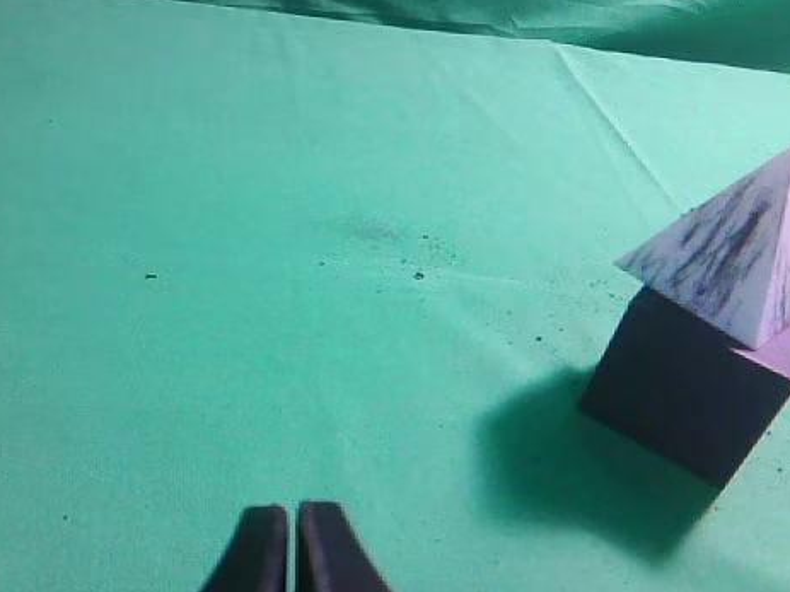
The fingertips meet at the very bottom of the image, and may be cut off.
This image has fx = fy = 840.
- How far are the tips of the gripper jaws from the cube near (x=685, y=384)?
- 24.2 centimetres
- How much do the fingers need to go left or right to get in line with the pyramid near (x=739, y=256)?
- 15.9 centimetres to the right
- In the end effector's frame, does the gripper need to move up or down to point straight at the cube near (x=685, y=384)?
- down
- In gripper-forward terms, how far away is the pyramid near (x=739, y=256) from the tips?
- 19.1 centimetres
